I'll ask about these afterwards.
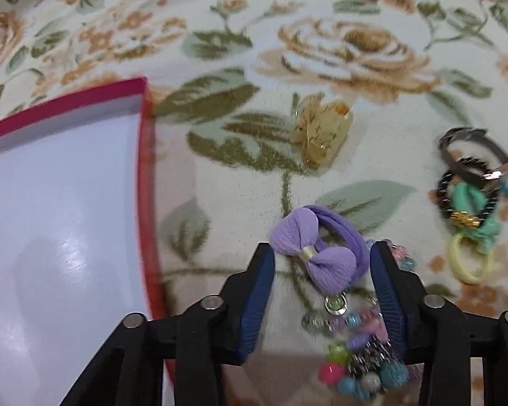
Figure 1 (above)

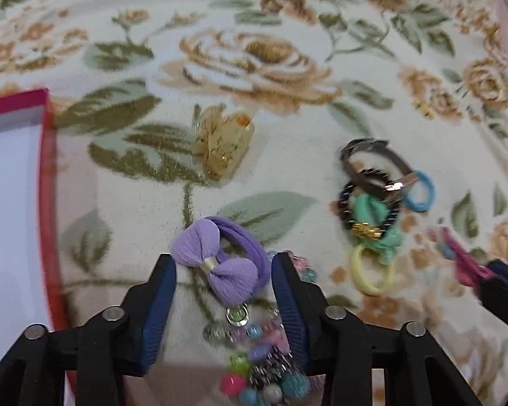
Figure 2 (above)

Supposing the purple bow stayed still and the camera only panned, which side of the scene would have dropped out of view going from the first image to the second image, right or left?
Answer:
left
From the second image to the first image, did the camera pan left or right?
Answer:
left
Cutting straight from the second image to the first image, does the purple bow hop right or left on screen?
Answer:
right
